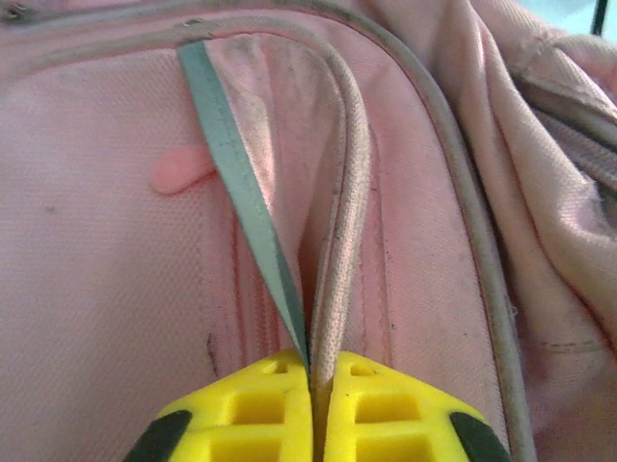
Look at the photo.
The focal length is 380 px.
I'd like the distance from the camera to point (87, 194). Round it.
about 5 in
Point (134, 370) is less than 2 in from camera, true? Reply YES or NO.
NO
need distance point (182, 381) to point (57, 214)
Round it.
about 3 in
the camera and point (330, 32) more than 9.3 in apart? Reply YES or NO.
NO
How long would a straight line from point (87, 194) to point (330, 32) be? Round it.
about 4 in
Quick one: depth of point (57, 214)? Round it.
about 5 in
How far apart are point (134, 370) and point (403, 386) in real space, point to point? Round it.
about 3 in
